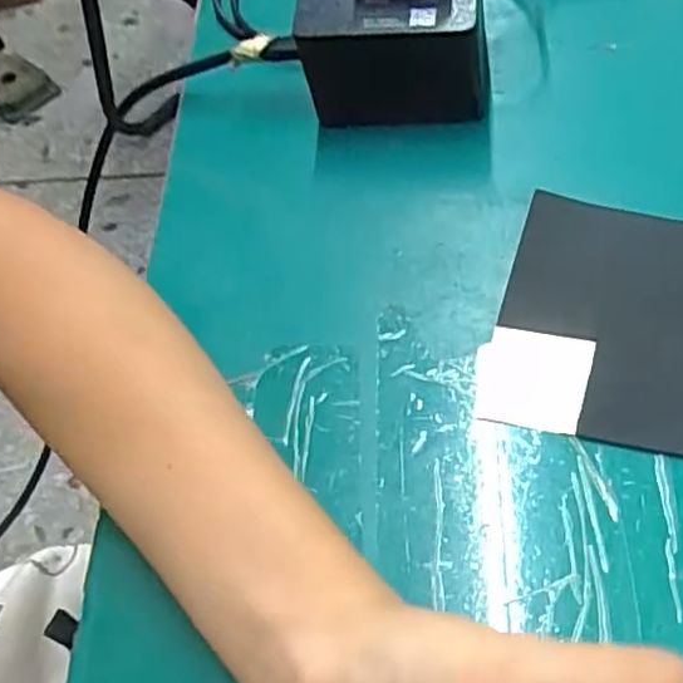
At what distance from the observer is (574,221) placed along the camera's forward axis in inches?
12.22

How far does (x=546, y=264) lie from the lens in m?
0.299

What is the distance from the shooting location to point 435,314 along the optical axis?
30.7 cm

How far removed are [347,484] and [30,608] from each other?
0.836 ft

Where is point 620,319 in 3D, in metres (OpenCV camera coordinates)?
(0.107, -0.008, 0.275)

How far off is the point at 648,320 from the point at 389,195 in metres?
0.139

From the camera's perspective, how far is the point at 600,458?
0.254 metres

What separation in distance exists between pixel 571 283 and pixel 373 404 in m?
0.092

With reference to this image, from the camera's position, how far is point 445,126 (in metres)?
0.365

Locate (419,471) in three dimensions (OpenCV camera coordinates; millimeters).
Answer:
(30, 49, 269)

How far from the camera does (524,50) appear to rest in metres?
0.393

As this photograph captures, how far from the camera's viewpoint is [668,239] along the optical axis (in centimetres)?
29.3

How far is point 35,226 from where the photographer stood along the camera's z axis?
0.986 feet

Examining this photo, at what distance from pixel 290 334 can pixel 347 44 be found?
12.7cm

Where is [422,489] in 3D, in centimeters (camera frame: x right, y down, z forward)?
(3.0, 5.4, 26.5)

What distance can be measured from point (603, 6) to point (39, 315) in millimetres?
310

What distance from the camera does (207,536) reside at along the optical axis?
0.212 m

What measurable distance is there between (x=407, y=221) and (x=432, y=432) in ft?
0.358
